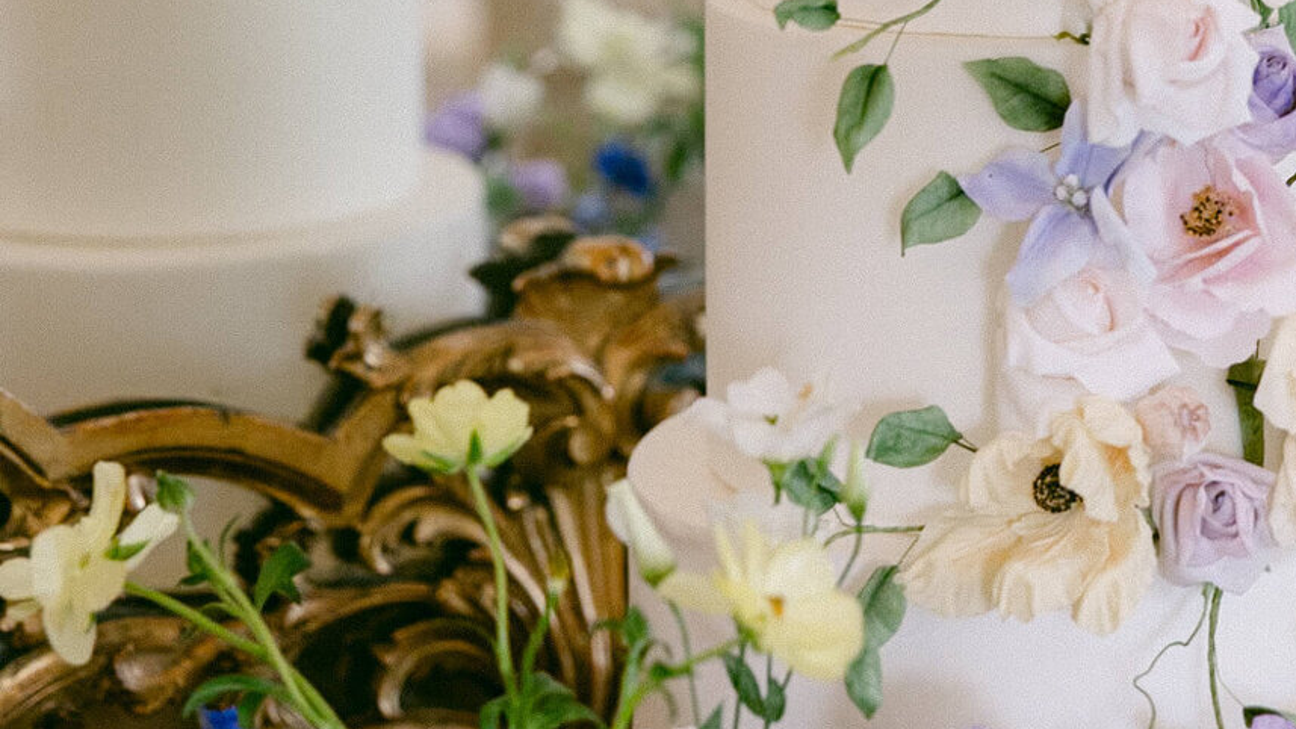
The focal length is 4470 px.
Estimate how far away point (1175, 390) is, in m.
1.542
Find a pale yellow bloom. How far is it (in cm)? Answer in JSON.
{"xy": [1045, 527], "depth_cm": 151.5}
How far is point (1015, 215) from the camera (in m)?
1.530
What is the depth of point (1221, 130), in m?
1.532
